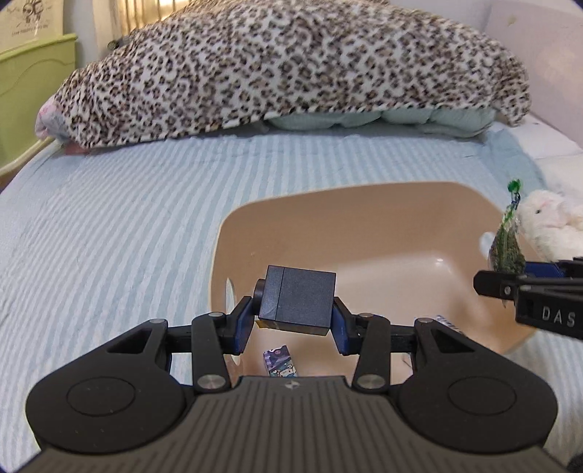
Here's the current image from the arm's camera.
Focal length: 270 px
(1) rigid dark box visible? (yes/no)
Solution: Yes
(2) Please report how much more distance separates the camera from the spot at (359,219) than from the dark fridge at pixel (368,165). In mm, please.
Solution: No dark fridge visible
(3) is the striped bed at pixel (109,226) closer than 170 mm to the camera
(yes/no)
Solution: No
